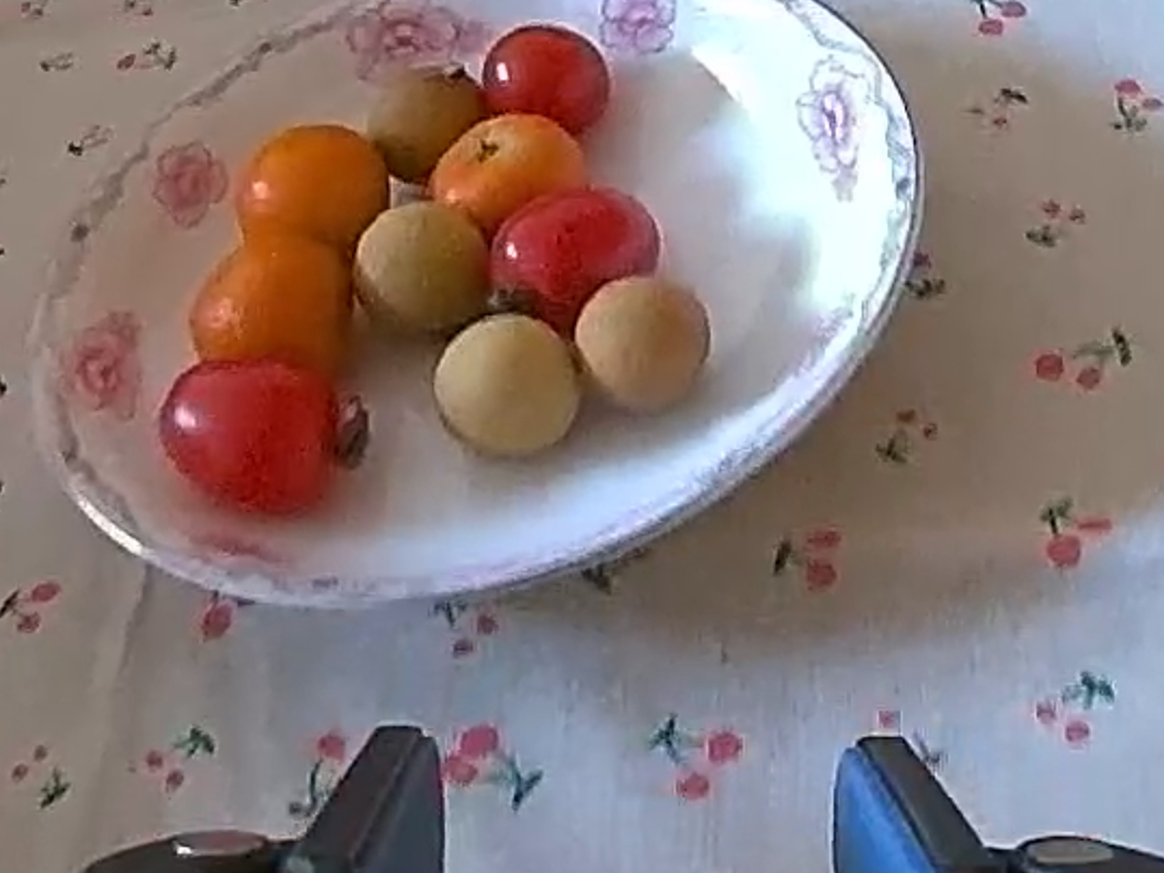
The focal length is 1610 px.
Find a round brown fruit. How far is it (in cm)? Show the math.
Position in the image: (646, 333)
Edges: (597, 292), (692, 386)
Span in the image = √((692 − 597)² + (386 − 292)²) = 134 px
Physical span ≈ 2.5 cm
Distance = focal length × physical span ÷ span in the image = 1610 × 2.5 ÷ 134 = 30.0 cm
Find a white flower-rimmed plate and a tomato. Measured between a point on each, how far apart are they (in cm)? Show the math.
White flower-rimmed plate: pixel (754, 119), depth ≈ 34.7 cm
Tomato: pixel (251, 431), depth ≈ 29.2 cm
Offset across the image ≈ 11.8 cm
Depth offset = 34.7 − 29.2 = 5.5 cm
Straight-line distance = √(offset across the image² + depth offset²) = √(11.8² + 5.5²) = 13.0 cm
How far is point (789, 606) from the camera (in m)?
0.28
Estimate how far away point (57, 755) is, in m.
0.29
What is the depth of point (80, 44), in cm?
44.9
